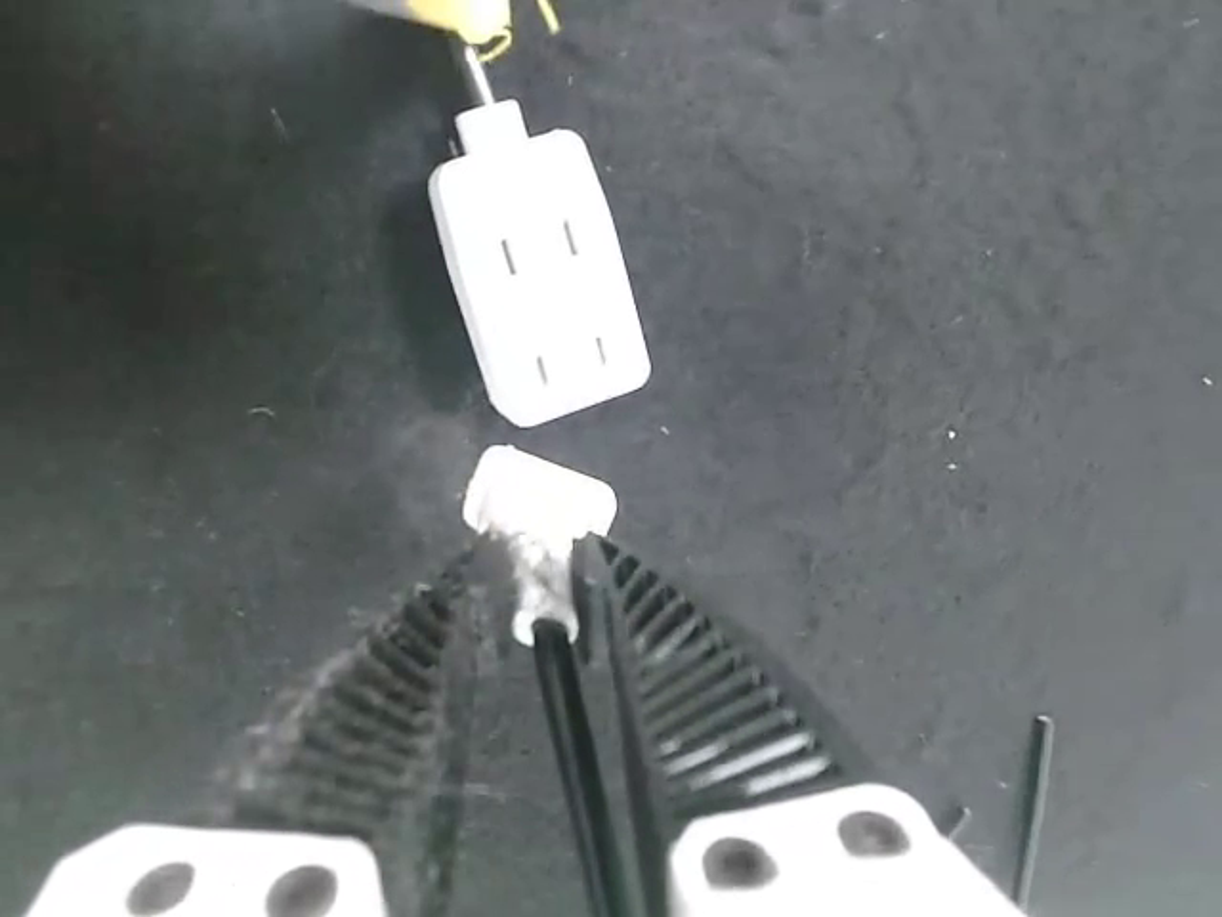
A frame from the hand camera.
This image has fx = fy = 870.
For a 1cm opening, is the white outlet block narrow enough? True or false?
false
